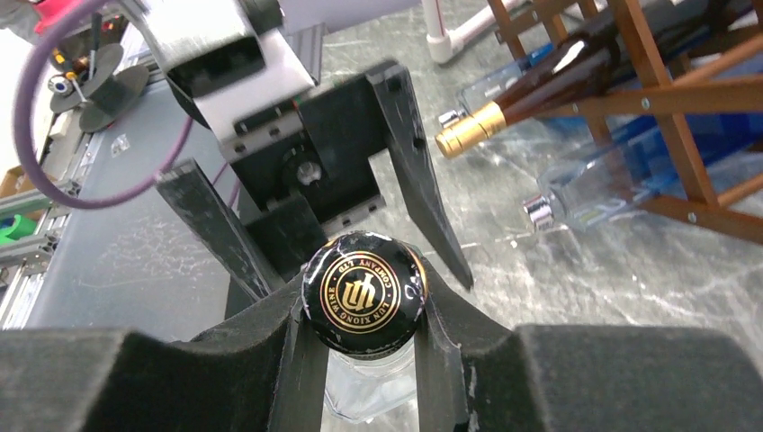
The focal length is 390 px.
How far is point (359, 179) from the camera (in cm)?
25.0
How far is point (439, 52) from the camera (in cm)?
59.5
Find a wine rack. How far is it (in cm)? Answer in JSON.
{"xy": [668, 98], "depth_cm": 28.4}
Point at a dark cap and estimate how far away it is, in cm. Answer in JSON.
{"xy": [363, 283], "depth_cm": 8.7}
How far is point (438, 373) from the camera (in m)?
0.071
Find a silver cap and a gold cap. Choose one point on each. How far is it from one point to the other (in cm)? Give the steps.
Silver cap: at (536, 206), depth ≈ 37.0 cm
Gold cap: at (480, 125), depth ≈ 35.9 cm
Offset in the image plane ≈ 9.3 cm
Depth offset = 37.0 - 35.9 = 1.1 cm
Total distance = sqrt(offset in the image plane^2 + depth offset^2) = sqrt(9.3^2 + 1.1^2) = 9.4 cm
